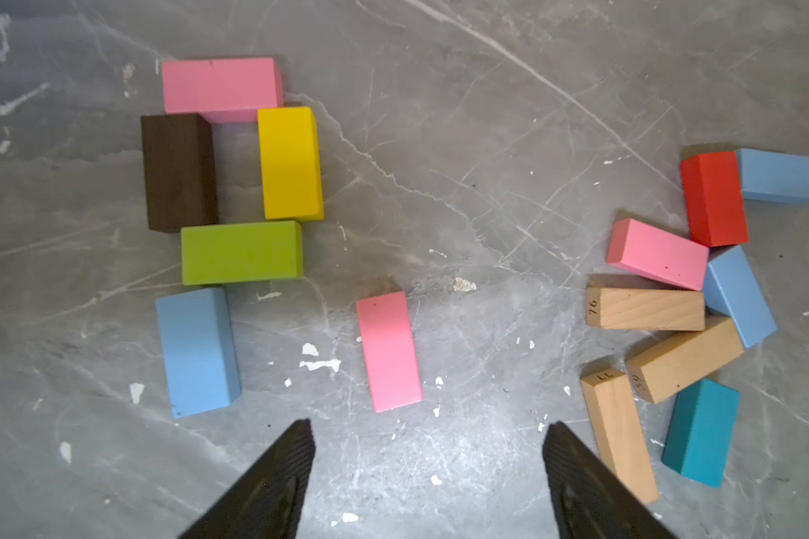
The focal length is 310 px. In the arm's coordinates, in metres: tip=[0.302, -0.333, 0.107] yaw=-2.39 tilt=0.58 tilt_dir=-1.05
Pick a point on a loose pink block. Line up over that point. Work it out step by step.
Loose pink block: pixel (389, 350)
Going straight down, the gripper lands at: (401, 371)
Gap right in the image ≈ -0.006 m
Gap up in the image ≈ 0.011 m
Image right, in the arm's axes = (cos(yaw), sin(yaw)) = (cos(-2.39), sin(-2.39)) = (-0.731, -0.683)
Image up, in the arm's axes = (-sin(yaw), cos(yaw)) = (0.683, -0.731)
Move = gap right * image right + gap up * image up = -0.006 * (-0.731, -0.683) + 0.011 * (0.683, -0.731) = (0.012, -0.004) m
Target = tip + move = (0.302, -0.333) + (0.012, -0.004) = (0.314, -0.337) m
Distance to move = sqrt(0.012^2 + (-0.004)^2) = 0.013 m
Lined up already (within 0.02 m)? 0.013 < 0.02, so yes
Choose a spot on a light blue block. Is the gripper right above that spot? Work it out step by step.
Light blue block: pixel (197, 350)
Going straight down, the gripper lands at: (401, 371)
Gap right in the image ≈ -0.108 m
Gap up in the image ≈ 0.013 m
Image right, in the arm's axes = (cos(yaw), sin(yaw)) = (cos(-2.39), sin(-2.39)) = (-0.731, -0.683)
Image up, in the arm's axes = (-sin(yaw), cos(yaw)) = (0.683, -0.731)
Move = gap right * image right + gap up * image up = -0.108 * (-0.731, -0.683) + 0.013 * (0.683, -0.731) = (0.088, 0.064) m
Target = tip + move = (0.302, -0.333) + (0.088, 0.064) = (0.390, -0.269) m
Distance to move = sqrt(0.088^2 + 0.064^2) = 0.109 m
Lined up (within 0.02 m)? 0.109 >= 0.02, so no
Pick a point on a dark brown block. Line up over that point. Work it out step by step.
Dark brown block: pixel (178, 171)
Going straight down, the gripper lands at: (401, 371)
Gap right in the image ≈ -0.122 m
Gap up in the image ≈ 0.103 m
Image right, in the arm's axes = (cos(yaw), sin(yaw)) = (cos(-2.39), sin(-2.39)) = (-0.731, -0.683)
Image up, in the arm's axes = (-sin(yaw), cos(yaw)) = (0.683, -0.731)
Move = gap right * image right + gap up * image up = -0.122 * (-0.731, -0.683) + 0.103 * (0.683, -0.731) = (0.160, 0.008) m
Target = tip + move = (0.302, -0.333) + (0.160, 0.008) = (0.462, -0.325) m
Distance to move = sqrt(0.160^2 + 0.008^2) = 0.160 m
Lined up already (within 0.02 m)? 0.160 >= 0.02, so no
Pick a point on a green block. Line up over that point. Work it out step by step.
Green block: pixel (240, 251)
Going straight down, the gripper lands at: (401, 371)
Gap right in the image ≈ -0.088 m
Gap up in the image ≈ 0.062 m
Image right, in the arm's axes = (cos(yaw), sin(yaw)) = (cos(-2.39), sin(-2.39)) = (-0.731, -0.683)
Image up, in the arm's axes = (-sin(yaw), cos(yaw)) = (0.683, -0.731)
Move = gap right * image right + gap up * image up = -0.088 * (-0.731, -0.683) + 0.062 * (0.683, -0.731) = (0.107, 0.015) m
Target = tip + move = (0.302, -0.333) + (0.107, 0.015) = (0.409, -0.318) m
Distance to move = sqrt(0.107^2 + 0.015^2) = 0.108 m
Lined up already (within 0.02 m)? 0.108 >= 0.02, so no
